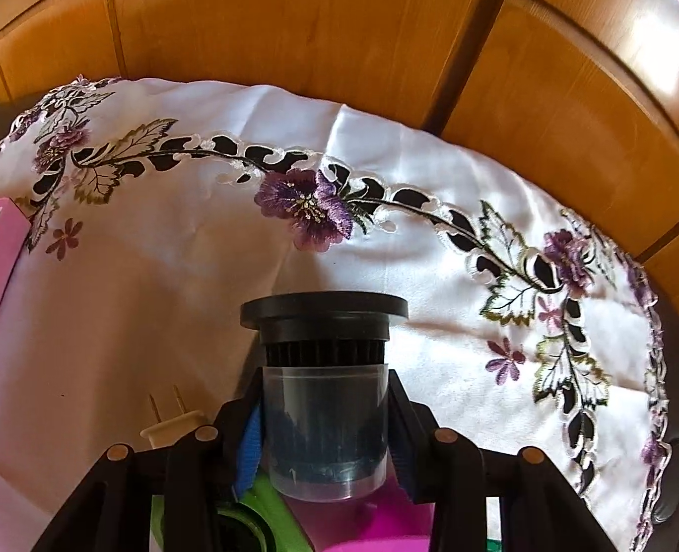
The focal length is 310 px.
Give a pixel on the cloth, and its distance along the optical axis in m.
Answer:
(183, 297), 0.128 m

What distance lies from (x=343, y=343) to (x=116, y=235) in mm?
138

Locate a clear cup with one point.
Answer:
(327, 426)

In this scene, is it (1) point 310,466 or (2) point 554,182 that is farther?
(2) point 554,182

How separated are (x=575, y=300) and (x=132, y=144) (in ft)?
1.140

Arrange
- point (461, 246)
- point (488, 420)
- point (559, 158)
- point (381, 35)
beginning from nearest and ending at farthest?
1. point (488, 420)
2. point (461, 246)
3. point (381, 35)
4. point (559, 158)

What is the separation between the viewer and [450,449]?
0.225 ft

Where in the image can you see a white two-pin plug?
[172,423]

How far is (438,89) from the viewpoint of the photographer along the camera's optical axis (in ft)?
0.791

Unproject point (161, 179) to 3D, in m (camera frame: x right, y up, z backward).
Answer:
(-0.108, 0.061, -0.157)

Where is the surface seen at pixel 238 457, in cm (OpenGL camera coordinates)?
(-2.7, -4.8, -6.7)

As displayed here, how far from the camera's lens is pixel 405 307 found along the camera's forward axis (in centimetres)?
9.7

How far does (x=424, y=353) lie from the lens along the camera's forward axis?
14.1 cm

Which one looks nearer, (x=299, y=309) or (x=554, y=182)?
(x=299, y=309)

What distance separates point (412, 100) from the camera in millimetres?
259

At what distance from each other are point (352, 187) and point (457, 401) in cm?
13.5

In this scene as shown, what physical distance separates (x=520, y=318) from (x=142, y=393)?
0.207 meters

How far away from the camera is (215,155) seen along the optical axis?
174 millimetres

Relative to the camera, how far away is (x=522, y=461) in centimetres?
6.2

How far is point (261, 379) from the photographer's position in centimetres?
10.4
